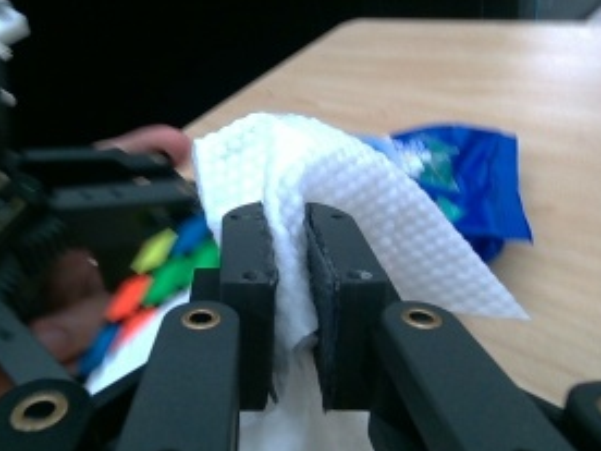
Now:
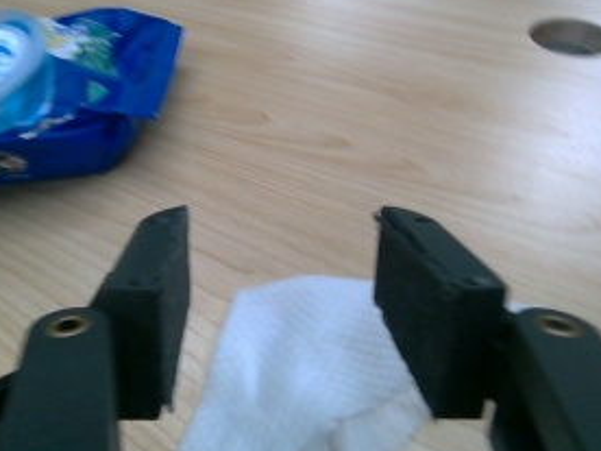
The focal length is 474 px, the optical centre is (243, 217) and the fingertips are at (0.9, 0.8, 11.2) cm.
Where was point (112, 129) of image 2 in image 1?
[480, 248]
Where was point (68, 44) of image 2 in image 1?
[414, 162]
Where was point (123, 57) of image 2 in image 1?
[461, 171]
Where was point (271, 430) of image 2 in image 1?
out of view
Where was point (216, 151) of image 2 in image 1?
[583, 269]
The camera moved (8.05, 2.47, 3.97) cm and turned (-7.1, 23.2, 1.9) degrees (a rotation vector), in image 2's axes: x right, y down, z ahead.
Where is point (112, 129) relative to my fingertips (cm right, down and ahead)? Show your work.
In image 1: (480, 248)
Lens distortion: small
Without the rotation = (480, 248) rotated by (7.1, -23.2, -1.9) degrees = (271, 184)
Shift in x = 271 - 112 = 159 px
Pixels from centre = 271 - 243 = 28 px
Depth = (focal length × move right - pixels from centre × move ahead) / shift = (474 × 8.05 - 28 × 3.97) / 159 = (3815.7 - 111.16) / 159 = 3704.54 / 159 = 23.3 cm
Right of the camera = (x - centre x) × depth / focal length = (112 - 243) × 23.3 / 474 = -6.4 cm
Down from the camera = (y - centre y) × depth / focal length = (129 - 217) × 23.3 / 474 = -4.3 cm
From the fingertips = (right, down, depth) - fingertips = (-6.4, -4.3, 23.3) - (0.9, 0.8, 11.2) = (-7.3, -5.1, 12.1) cm
Between the fingers? no
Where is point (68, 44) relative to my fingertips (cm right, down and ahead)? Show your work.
In image 1: (414, 162)
Lens distortion: small
Without the rotation = (414, 162) rotated by (7.1, -23.2, -1.9) degrees = (214, 103)
Shift in x = 214 - 68 = 146 px
Pixels from centre = 214 - 243 = -29 px
Depth = (focal length × move right - pixels from centre × move ahead) / shift = (474 × 8.05 - (-29) × 3.97) / 146 = (3815.7 - (-115.13)) / 146 = 3930.83 / 146 = 26.9 cm
Right of the camera = (x - centre x) × depth / focal length = (68 - 243) × 26.9 / 474 = -9.9 cm
Down from the camera = (y - centre y) × depth / focal length = (44 - 217) × 26.9 / 474 = -9.8 cm
From the fingertips = (right, down, depth) - fingertips = (-9.9, -9.8, 26.9) - (0.9, 0.8, 11.2) = (-10.8, -10.6, 15.7) cm
Between the fingers? no
